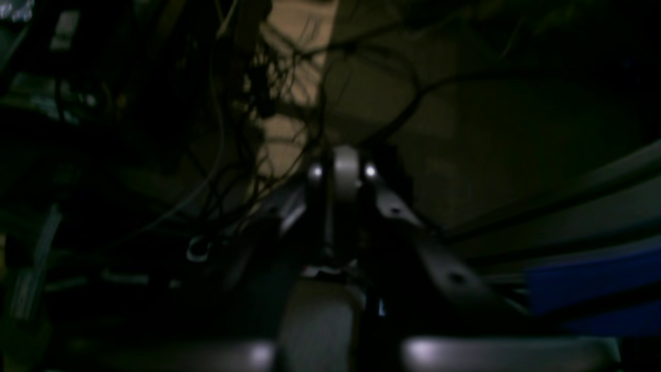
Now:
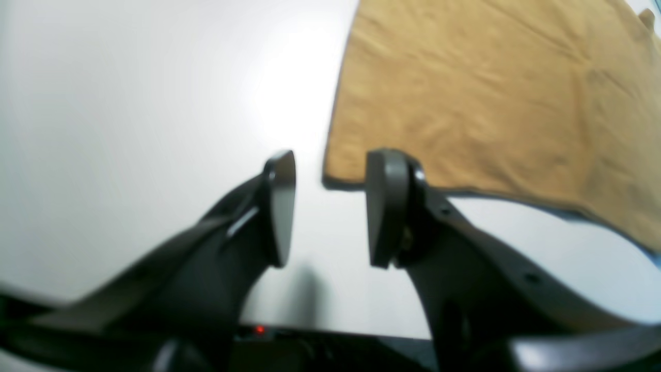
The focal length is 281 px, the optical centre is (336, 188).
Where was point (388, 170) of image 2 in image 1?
moved
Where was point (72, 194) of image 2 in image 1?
out of view
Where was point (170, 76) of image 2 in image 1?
out of view
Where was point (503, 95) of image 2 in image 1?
out of view
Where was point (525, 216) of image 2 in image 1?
out of view
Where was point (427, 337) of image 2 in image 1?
out of view
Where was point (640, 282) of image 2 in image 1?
out of view
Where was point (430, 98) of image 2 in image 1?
out of view
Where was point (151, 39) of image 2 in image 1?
out of view
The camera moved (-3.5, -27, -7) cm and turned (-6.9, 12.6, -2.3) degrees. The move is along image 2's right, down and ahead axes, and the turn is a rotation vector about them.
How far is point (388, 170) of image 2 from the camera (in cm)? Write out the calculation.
In image 1: it moved, so can't triangulate
Depth by eye ≈ 9.1 cm
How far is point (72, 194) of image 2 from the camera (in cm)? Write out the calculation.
In image 1: out of view, so can't triangulate
Depth by eye ≈ 12.6 cm
